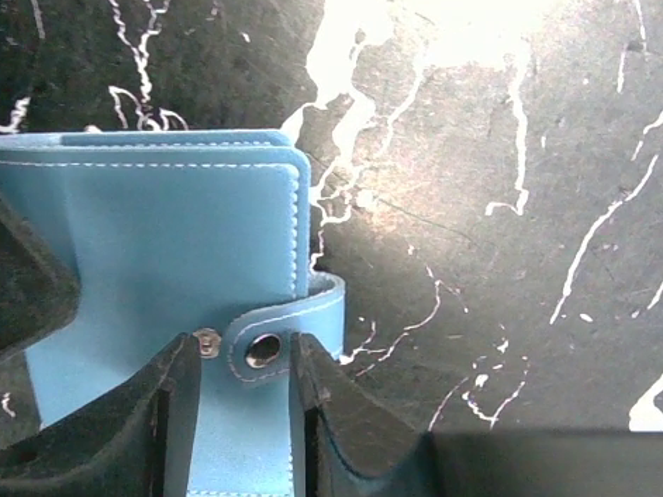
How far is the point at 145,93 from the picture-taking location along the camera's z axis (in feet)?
0.483

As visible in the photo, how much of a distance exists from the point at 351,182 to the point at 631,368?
112 millimetres

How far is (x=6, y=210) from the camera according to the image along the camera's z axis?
4.41 inches

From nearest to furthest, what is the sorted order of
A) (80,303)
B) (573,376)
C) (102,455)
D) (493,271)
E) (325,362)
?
1. (102,455)
2. (325,362)
3. (80,303)
4. (493,271)
5. (573,376)

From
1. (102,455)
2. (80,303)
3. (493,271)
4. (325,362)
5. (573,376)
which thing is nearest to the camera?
(102,455)

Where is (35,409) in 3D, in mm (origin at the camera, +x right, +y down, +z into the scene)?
(-93, 50, 181)

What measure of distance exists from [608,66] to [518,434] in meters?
0.148

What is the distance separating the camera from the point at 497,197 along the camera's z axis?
0.560ft

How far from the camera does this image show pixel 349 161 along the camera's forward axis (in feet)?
0.529

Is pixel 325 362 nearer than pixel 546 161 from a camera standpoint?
Yes

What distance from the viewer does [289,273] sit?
151 millimetres

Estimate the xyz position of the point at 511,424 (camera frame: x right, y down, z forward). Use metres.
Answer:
(0.059, 0.058, 0.206)

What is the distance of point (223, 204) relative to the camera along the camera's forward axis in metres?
0.142

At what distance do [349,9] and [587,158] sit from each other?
0.245 ft

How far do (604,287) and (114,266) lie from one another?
140 millimetres

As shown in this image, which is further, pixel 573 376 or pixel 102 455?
pixel 573 376

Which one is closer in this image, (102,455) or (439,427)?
(102,455)

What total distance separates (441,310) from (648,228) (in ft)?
0.202

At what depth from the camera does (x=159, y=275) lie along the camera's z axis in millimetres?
149

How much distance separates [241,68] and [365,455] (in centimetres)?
10.4

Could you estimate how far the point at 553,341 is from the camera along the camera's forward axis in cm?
19.3

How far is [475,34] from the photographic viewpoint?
152mm

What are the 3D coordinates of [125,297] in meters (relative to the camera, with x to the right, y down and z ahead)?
(-0.053, 0.013, 0.151)
